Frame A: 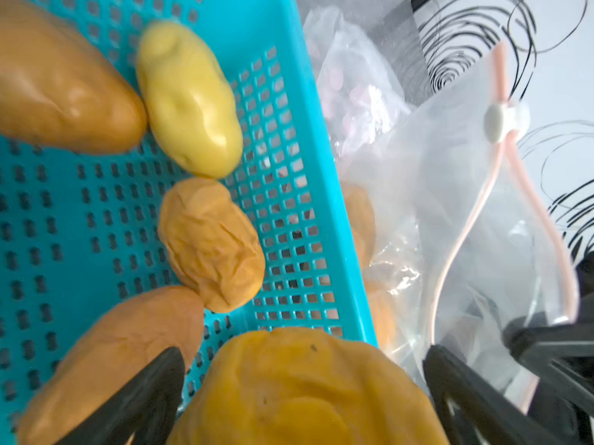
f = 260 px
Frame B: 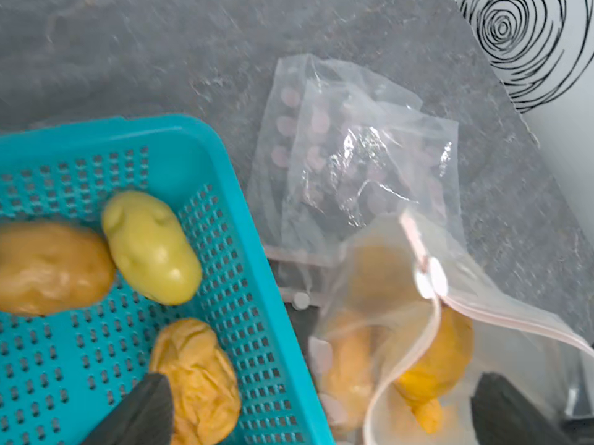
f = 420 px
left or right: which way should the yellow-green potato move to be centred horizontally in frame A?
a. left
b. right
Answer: b
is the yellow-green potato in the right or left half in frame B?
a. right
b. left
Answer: b
